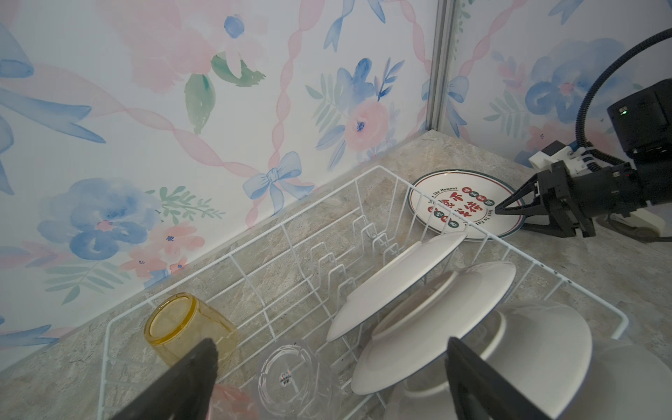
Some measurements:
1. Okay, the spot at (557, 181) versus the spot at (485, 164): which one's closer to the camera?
The spot at (557, 181)
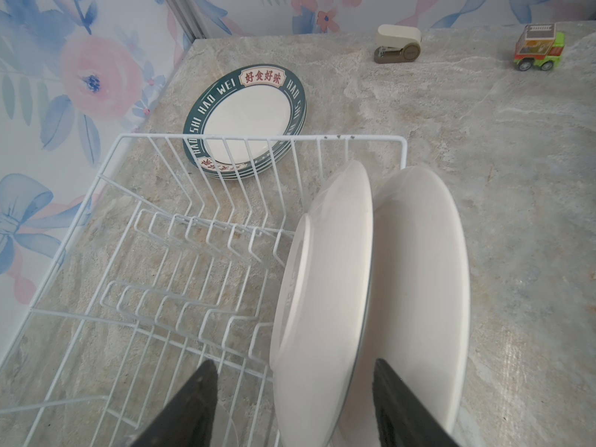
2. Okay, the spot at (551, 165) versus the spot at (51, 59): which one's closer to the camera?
The spot at (551, 165)
